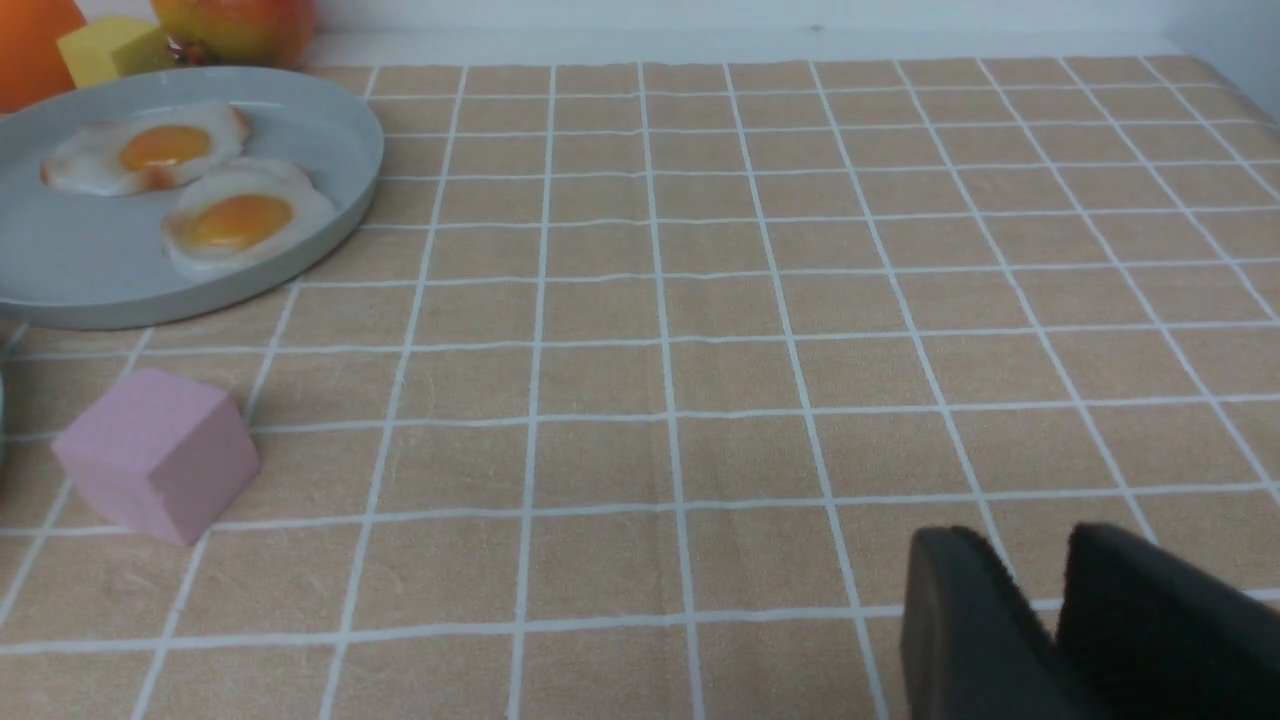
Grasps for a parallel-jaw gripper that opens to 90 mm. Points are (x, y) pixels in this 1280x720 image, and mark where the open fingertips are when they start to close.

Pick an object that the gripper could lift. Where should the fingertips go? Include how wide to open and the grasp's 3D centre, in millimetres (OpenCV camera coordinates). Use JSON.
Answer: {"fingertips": [[58, 486], [266, 495]], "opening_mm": 64, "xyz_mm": [-150, 35, 275]}

